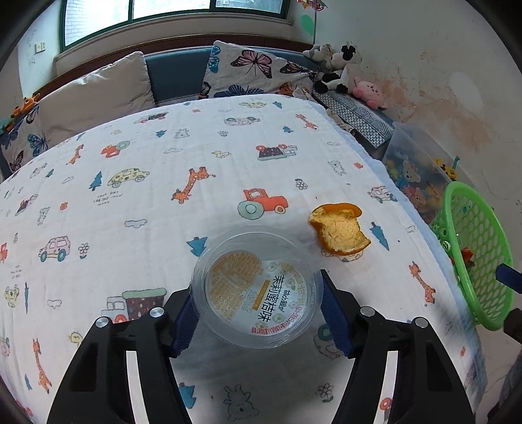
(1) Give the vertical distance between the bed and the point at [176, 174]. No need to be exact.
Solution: 0 cm
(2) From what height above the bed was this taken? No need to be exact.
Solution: 13 cm
